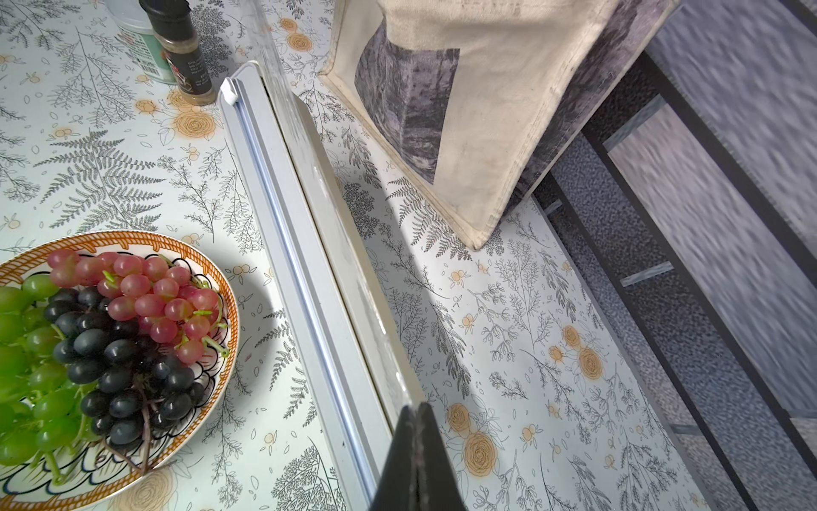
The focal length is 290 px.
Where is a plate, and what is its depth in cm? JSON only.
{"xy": [103, 474], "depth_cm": 21.8}
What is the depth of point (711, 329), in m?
0.360
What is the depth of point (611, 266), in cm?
44.5
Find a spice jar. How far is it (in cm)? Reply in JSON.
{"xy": [177, 45], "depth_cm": 31.5}
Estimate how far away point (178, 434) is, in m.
0.233
